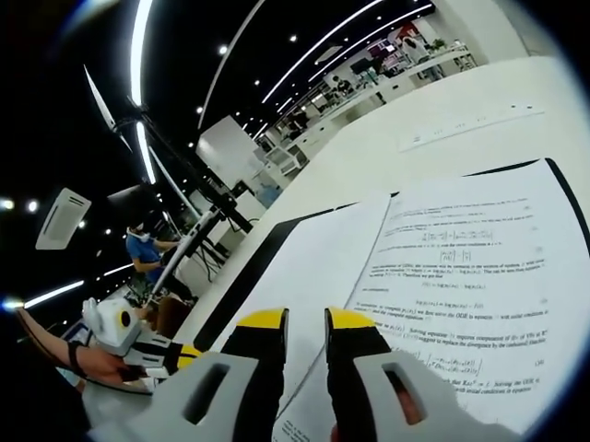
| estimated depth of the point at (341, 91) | 174.5 in |
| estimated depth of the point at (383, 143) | 14.5 in |
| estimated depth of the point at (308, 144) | 103.7 in |
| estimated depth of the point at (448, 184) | 5.8 in |
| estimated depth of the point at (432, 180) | 6.8 in |
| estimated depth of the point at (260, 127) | 194.6 in |
